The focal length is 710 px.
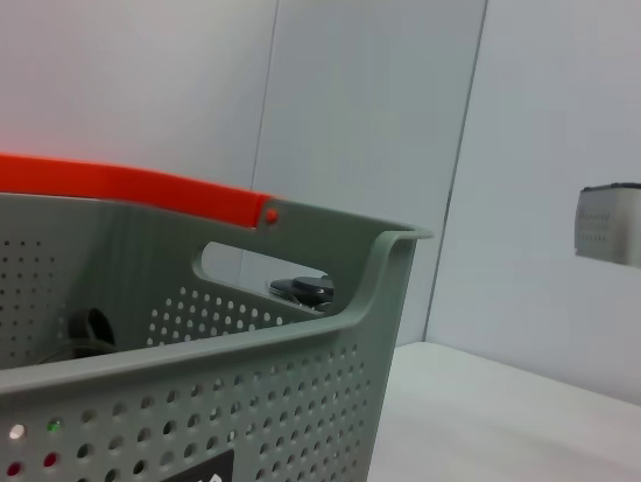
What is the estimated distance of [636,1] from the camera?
819mm

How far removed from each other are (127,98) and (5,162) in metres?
0.10

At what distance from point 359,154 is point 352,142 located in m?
0.02

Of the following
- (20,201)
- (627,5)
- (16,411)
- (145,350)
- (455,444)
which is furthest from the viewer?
(627,5)

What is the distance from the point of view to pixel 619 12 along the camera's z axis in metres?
0.83

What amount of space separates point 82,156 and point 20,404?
1.072 feet

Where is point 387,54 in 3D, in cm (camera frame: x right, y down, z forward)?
(7.0, -19.5, 74.6)

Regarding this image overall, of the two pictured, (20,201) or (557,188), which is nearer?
(20,201)

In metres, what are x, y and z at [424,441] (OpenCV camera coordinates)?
(0.089, 0.172, 0.608)

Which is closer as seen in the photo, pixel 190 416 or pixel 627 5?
pixel 190 416

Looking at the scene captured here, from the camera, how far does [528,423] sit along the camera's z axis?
27.50 inches

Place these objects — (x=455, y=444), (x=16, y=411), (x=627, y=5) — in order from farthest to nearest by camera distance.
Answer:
(x=627, y=5)
(x=455, y=444)
(x=16, y=411)

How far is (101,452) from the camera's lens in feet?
0.68

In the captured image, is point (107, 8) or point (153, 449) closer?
point (153, 449)

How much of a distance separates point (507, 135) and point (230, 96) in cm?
44.6

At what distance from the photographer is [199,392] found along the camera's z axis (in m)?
0.23

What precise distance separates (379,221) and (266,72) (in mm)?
263

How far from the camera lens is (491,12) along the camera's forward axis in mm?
904

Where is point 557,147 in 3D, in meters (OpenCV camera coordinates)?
(0.288, -0.114, 0.870)

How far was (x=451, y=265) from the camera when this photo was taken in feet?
3.10

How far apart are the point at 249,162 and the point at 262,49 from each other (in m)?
0.10

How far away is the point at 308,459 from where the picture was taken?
303mm

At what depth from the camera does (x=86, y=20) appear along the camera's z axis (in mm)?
463
